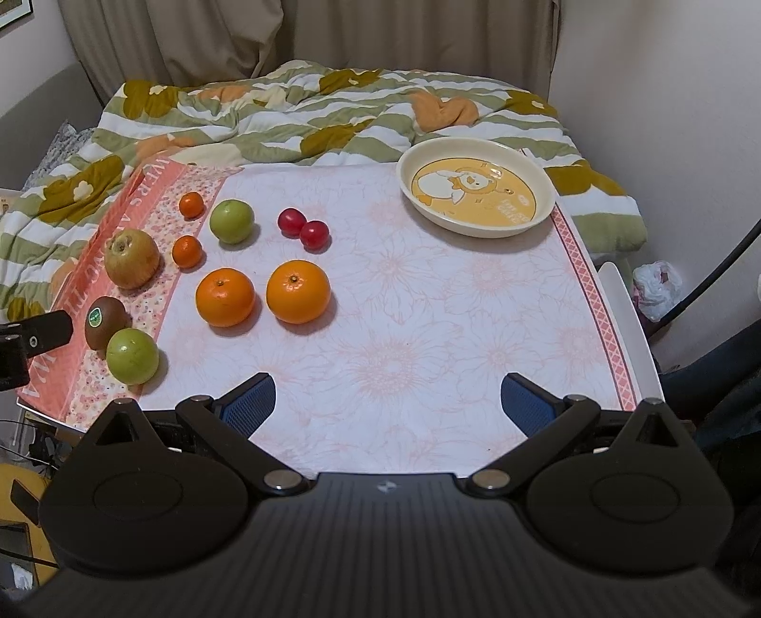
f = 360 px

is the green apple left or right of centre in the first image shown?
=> left
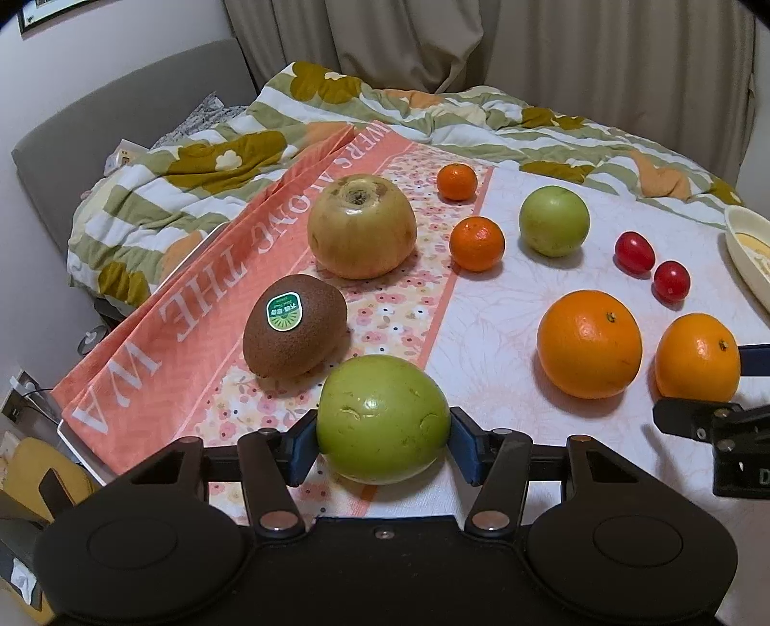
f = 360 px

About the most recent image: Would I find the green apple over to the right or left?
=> right
